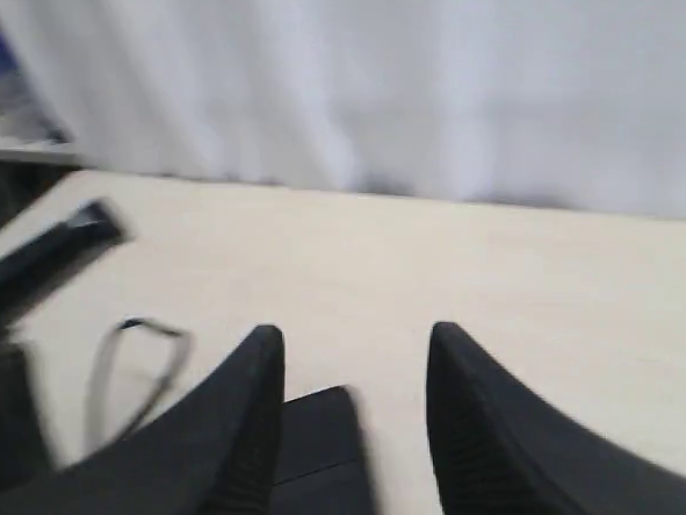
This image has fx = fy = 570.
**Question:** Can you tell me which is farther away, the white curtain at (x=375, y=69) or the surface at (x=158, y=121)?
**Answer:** surface at (x=158, y=121)

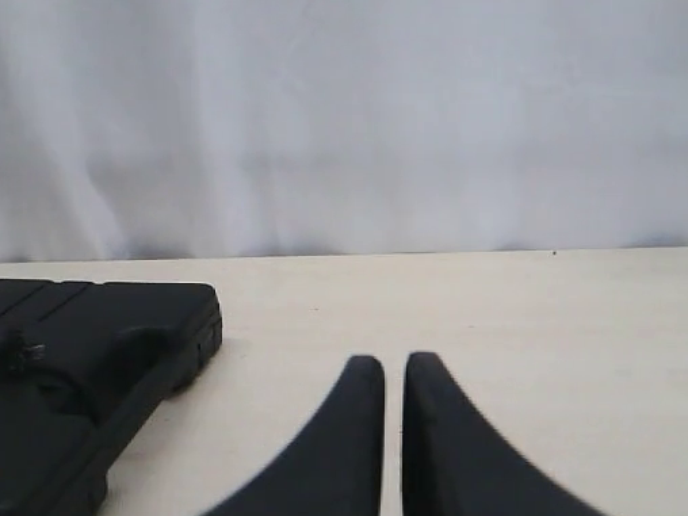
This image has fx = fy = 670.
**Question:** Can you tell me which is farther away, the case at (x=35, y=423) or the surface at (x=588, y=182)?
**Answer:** surface at (x=588, y=182)

